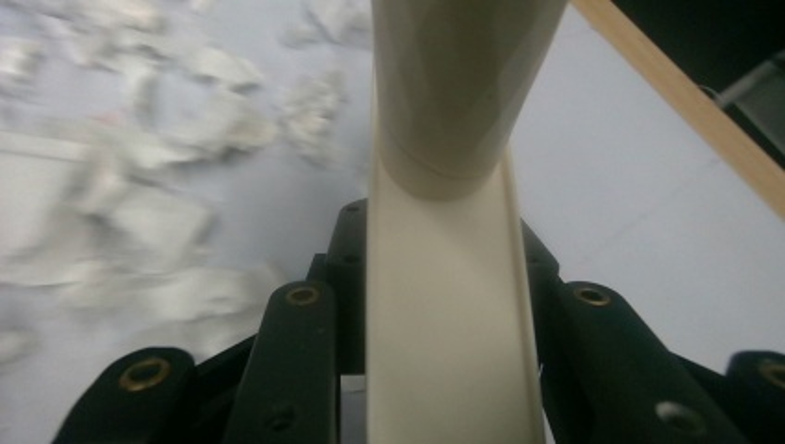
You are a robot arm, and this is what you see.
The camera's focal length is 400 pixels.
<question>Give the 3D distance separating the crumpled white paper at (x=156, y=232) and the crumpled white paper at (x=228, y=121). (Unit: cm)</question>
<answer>5.3</answer>
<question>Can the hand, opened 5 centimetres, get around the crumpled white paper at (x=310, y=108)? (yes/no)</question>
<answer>yes</answer>
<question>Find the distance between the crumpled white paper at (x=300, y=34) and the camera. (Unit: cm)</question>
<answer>19.4</answer>
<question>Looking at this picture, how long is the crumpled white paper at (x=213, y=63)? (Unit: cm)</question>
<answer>3.0</answer>
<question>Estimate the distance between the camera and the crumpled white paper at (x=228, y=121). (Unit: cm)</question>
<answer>15.9</answer>
